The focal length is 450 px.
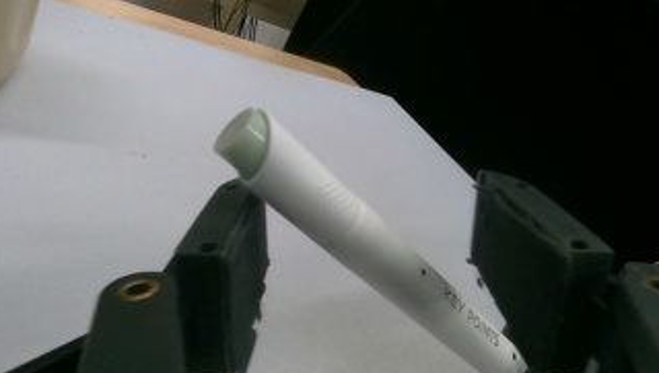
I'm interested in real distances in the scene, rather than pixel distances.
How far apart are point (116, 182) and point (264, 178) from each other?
0.581 ft

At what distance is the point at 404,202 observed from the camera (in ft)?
1.313

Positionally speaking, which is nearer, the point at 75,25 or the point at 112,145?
the point at 112,145

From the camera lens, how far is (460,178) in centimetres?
54.2

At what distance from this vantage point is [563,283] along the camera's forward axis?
7.3 centimetres

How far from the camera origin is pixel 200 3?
152.9 centimetres

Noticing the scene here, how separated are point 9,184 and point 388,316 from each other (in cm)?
20.4

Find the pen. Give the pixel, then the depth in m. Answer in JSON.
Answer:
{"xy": [332, 209], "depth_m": 0.086}

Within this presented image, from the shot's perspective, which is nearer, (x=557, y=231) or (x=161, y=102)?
(x=557, y=231)

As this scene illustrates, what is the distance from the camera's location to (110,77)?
0.973ft

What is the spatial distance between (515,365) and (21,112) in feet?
0.822

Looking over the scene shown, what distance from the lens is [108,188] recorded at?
0.220 m

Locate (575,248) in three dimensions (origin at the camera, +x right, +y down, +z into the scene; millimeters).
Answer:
(41, 10, 74)

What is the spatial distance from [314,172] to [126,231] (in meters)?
0.155

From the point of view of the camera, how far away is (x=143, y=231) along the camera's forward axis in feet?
0.693

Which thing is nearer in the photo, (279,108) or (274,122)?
(274,122)

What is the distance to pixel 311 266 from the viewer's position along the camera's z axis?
0.856ft

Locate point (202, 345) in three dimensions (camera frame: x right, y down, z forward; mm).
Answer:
(-21, 26, 75)
